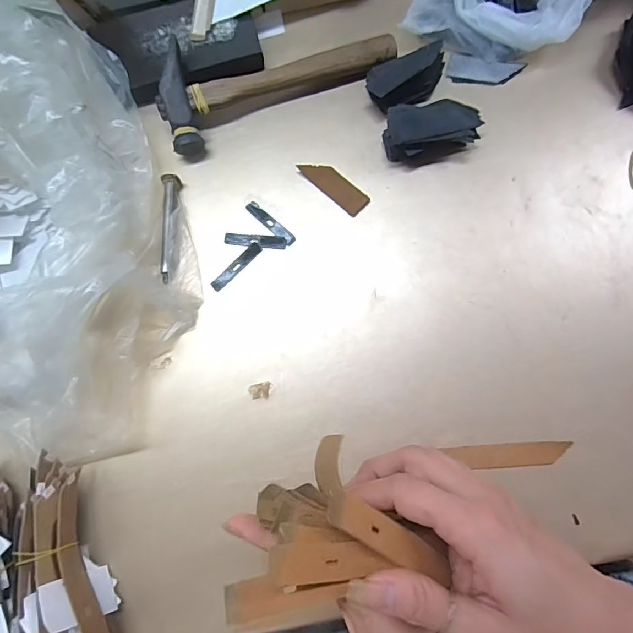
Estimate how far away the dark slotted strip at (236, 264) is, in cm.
37.4
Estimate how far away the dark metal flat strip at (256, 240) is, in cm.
37.5
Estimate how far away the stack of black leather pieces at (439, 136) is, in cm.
37.3
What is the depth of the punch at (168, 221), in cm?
37.8
